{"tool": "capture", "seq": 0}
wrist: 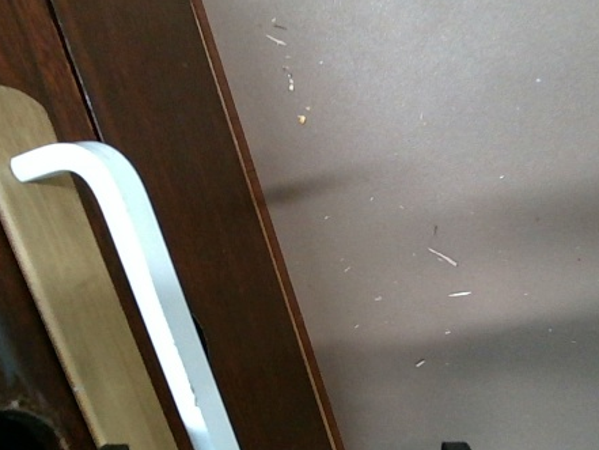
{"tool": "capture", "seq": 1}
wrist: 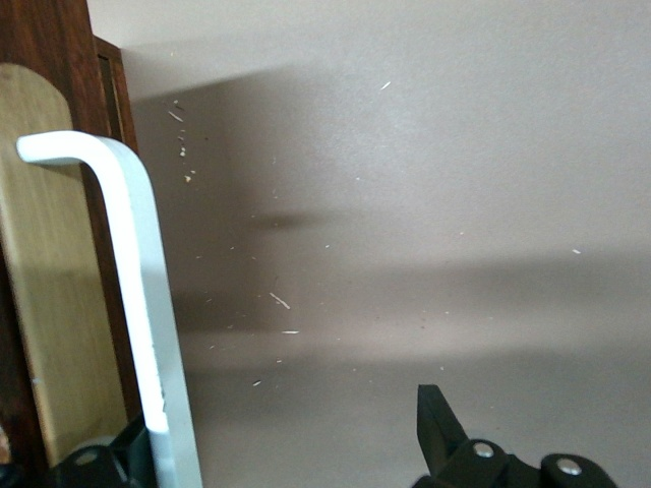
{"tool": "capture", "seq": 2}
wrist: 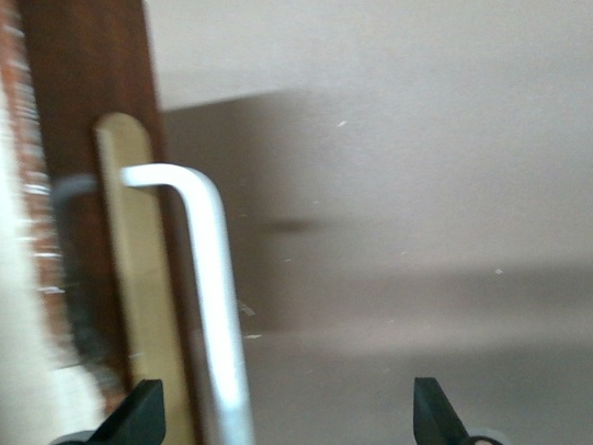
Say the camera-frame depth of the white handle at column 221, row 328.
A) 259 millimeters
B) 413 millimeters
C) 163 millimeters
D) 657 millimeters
C
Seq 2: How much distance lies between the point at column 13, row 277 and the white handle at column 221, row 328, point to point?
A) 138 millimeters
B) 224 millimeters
A
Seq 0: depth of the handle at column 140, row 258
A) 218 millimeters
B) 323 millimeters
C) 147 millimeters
C
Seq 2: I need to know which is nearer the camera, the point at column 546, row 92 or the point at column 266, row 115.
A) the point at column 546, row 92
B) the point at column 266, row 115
A
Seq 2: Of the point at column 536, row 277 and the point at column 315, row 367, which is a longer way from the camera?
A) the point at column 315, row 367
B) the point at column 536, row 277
A
